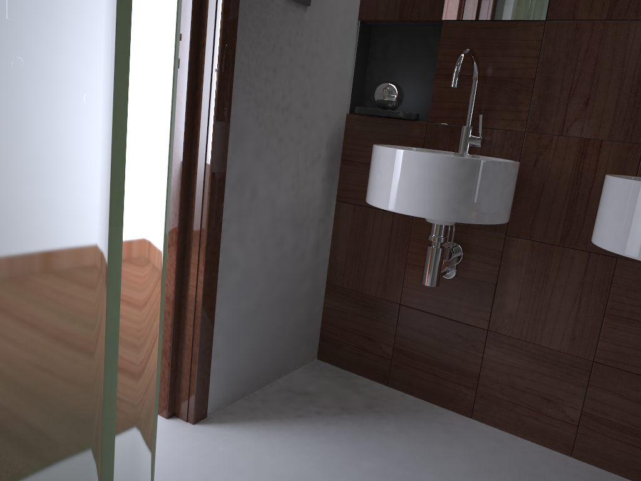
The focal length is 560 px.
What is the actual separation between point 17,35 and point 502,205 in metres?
1.35

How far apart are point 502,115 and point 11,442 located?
163 cm

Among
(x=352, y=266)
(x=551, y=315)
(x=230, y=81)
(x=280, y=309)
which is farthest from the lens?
(x=352, y=266)

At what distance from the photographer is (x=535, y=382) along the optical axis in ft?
5.70

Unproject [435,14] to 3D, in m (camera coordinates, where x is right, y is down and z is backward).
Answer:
(0.37, -0.72, -1.78)

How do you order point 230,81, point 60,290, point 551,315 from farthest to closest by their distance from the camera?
1. point 551,315
2. point 230,81
3. point 60,290

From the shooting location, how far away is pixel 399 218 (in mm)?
1928

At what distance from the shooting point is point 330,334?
7.03 feet

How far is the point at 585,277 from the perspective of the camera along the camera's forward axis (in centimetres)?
162

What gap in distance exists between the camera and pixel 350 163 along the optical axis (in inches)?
79.1

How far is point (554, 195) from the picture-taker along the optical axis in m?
1.64

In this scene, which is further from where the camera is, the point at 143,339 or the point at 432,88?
the point at 432,88

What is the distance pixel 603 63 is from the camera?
154 cm

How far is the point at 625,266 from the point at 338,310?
0.98 metres

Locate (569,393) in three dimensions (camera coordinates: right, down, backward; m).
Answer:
(0.76, 0.46, -1.68)

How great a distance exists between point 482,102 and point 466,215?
19.2 inches

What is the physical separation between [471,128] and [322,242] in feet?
2.20

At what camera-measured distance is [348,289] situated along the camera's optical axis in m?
2.08

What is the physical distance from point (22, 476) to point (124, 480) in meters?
0.09

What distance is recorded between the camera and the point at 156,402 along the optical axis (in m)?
0.44

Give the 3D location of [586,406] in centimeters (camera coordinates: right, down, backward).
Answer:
(80, 50, -166)

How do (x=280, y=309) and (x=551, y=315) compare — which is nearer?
(x=551, y=315)

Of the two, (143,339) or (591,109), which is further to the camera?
(591,109)
